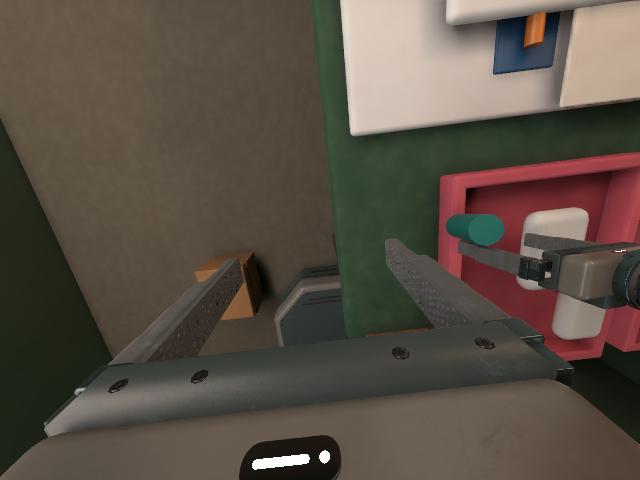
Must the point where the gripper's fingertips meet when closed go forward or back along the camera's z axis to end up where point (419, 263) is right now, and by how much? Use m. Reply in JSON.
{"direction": "back", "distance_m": 0.062}

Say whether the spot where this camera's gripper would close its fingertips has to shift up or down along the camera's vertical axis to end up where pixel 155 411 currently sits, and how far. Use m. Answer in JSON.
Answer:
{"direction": "down", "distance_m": 0.025}

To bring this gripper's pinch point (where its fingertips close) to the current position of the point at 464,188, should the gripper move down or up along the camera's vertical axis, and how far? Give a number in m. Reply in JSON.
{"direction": "up", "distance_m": 0.121}

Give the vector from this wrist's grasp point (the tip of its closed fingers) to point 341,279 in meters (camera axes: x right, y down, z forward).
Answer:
(0.060, 0.081, 0.379)

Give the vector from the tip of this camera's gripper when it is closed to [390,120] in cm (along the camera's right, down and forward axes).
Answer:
(14.6, -25.5, 25.2)

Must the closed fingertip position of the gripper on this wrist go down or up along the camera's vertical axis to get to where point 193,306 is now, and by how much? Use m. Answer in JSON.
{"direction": "down", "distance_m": 0.019}

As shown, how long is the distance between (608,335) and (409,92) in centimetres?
81.8

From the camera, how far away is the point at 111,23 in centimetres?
100.3

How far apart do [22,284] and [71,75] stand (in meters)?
1.003

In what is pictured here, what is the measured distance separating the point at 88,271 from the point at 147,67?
114.0 cm

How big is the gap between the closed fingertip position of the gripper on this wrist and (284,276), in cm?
118.8

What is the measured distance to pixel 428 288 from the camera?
0.124m

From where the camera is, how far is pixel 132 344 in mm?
103

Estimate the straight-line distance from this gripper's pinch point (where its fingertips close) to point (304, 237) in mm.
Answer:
1092

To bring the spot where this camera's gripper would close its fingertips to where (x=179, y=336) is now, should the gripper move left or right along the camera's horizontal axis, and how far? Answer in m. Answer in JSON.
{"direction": "left", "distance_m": 0.062}

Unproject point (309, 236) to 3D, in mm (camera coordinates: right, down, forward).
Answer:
(-59, -20, 1294)

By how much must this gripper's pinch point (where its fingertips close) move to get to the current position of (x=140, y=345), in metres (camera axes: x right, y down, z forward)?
(-0.072, 0.027, -0.106)

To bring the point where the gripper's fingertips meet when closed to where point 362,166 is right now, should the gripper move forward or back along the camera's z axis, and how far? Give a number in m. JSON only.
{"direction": "forward", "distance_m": 0.297}

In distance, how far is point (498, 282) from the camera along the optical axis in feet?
1.896

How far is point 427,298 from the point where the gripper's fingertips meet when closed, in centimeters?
10.3
